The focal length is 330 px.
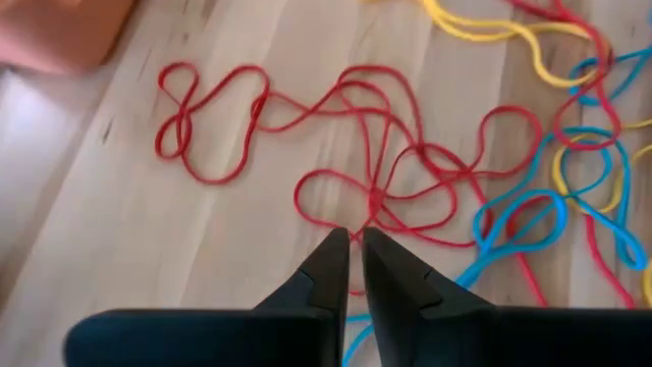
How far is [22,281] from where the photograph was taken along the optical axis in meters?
0.170

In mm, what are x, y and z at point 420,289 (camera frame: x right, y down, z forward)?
(18, 20, 66)

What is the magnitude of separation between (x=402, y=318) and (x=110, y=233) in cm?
16.9

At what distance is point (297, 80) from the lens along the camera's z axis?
7.49 inches

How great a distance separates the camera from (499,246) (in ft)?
0.520

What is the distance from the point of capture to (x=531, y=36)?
0.184 meters

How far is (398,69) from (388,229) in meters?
0.091

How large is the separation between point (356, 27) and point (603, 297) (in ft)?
0.622

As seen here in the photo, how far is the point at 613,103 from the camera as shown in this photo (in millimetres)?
174

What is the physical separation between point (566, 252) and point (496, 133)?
0.067m

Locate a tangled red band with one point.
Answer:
(377,174)

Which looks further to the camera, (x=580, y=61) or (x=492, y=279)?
(x=580, y=61)

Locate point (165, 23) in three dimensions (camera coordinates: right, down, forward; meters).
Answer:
(-0.102, -0.102, 0.206)

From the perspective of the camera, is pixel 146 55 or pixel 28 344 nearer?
pixel 28 344

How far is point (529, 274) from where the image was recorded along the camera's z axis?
6.06 inches

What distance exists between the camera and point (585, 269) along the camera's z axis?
15.5cm

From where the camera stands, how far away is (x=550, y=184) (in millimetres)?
166

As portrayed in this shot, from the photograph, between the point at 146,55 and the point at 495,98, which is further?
the point at 146,55
